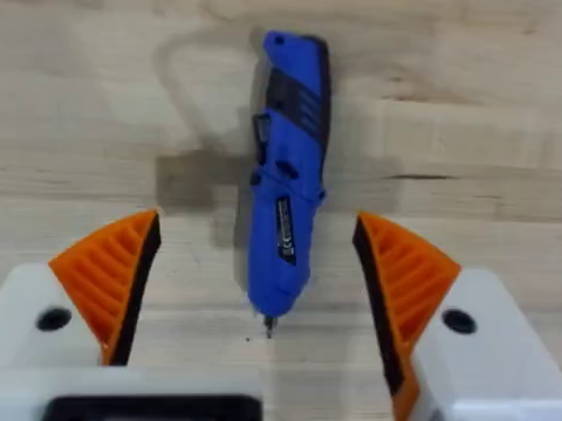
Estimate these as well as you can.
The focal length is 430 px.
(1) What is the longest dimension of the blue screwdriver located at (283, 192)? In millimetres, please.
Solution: About 196 mm.
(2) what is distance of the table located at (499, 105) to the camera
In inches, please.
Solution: About 13 in.
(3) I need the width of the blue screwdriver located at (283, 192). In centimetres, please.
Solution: About 5 cm.
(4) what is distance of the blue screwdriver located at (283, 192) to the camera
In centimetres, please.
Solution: About 29 cm.
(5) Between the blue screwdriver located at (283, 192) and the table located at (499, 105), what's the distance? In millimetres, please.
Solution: About 187 mm.
